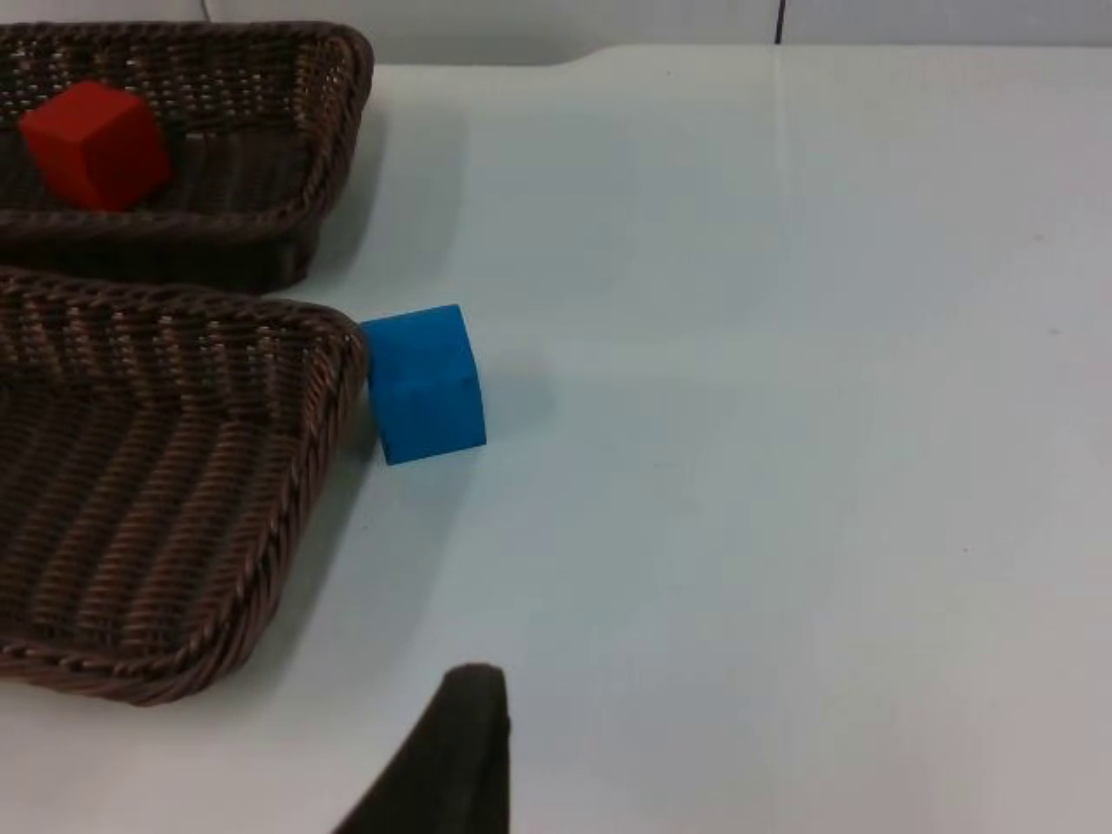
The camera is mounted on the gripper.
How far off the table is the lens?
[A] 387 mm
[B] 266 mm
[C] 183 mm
A
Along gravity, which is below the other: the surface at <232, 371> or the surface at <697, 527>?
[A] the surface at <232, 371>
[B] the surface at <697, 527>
B
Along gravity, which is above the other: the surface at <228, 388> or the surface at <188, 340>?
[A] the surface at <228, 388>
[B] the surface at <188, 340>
B
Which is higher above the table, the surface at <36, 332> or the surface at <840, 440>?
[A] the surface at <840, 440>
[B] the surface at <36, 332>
B
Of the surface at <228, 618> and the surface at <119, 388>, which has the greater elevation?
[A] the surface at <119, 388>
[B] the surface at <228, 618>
B
